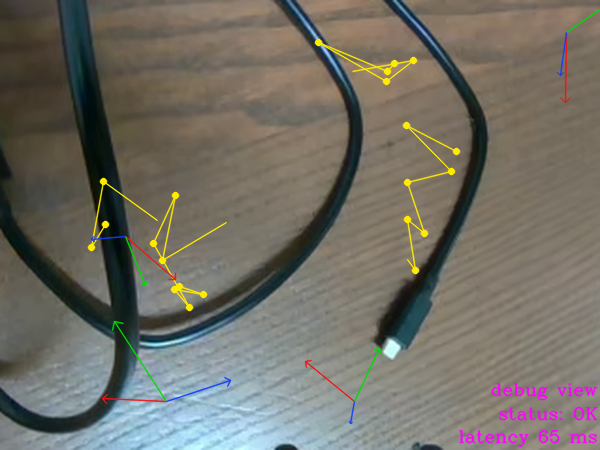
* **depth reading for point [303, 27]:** 0.223 m
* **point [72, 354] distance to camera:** 0.191 m
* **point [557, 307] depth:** 0.254 m
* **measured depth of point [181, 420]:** 0.200 m
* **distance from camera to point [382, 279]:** 0.227 m
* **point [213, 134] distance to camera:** 0.211 m
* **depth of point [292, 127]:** 0.220 m
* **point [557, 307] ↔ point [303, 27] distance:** 0.155 m
